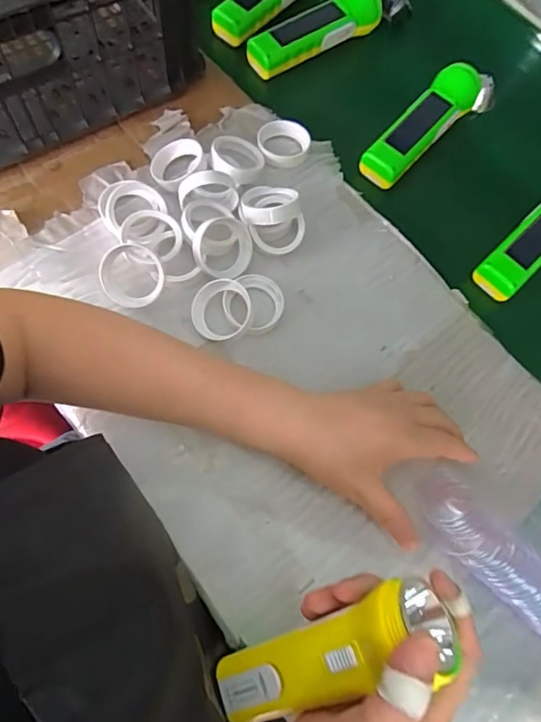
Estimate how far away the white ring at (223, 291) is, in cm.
42.8
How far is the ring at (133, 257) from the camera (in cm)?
42.0
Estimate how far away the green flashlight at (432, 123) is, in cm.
50.7
